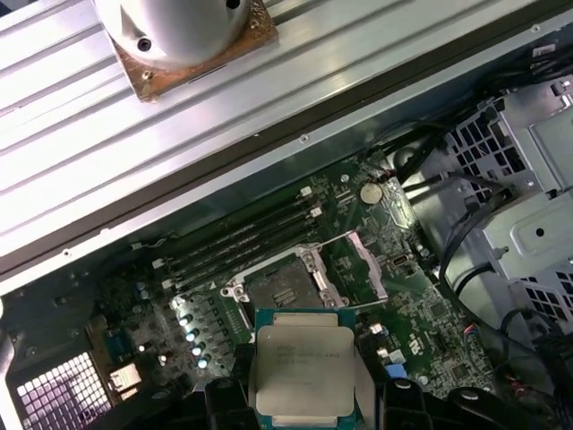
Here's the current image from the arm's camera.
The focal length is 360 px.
Between the spot at pixel (426,131) and the cpu cover located at (370,262), the one more in the foreground is the cpu cover located at (370,262).
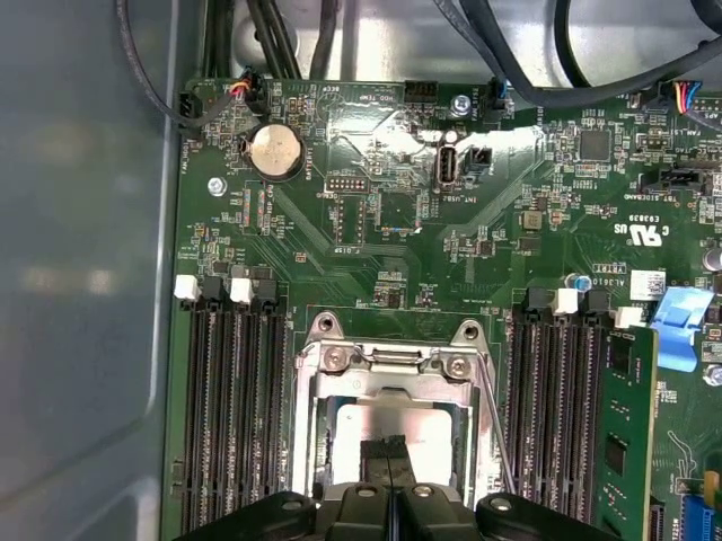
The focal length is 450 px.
Between the spot at pixel (152,298) and the spot at pixel (31,82), the one more in the foreground is the spot at pixel (31,82).
